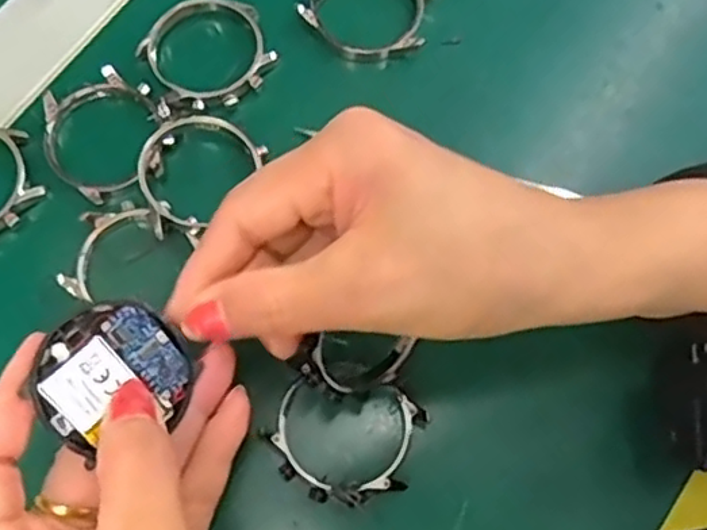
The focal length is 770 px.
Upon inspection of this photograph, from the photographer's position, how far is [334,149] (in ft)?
0.68

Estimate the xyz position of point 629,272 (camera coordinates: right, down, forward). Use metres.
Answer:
(0.075, 0.002, 0.214)

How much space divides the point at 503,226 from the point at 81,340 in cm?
11.7

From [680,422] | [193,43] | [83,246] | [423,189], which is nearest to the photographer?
[423,189]

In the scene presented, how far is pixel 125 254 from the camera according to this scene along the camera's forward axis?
28.3 cm

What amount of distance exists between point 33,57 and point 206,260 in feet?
0.49

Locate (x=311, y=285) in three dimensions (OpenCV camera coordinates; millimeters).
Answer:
(-11, 6, 205)

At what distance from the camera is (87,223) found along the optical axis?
11.10 inches

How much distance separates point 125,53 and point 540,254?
0.20 meters

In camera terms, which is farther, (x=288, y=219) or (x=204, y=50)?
(x=204, y=50)

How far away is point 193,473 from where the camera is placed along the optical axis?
221mm

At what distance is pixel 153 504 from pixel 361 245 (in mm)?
83

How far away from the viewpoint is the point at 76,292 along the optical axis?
0.27m

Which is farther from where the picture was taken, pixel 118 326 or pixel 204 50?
pixel 204 50

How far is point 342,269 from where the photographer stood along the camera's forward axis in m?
0.20

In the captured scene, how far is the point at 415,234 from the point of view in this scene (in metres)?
0.20

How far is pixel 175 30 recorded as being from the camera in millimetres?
314

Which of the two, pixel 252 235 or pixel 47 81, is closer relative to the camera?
pixel 252 235

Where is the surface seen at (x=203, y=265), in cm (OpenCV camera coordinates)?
(-4.4, 0.0, 22.2)

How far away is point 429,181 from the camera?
0.670 ft

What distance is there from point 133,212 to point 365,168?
11.8 centimetres

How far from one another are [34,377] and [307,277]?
0.08 meters

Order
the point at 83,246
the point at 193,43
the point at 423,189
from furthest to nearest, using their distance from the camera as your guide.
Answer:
the point at 193,43, the point at 83,246, the point at 423,189
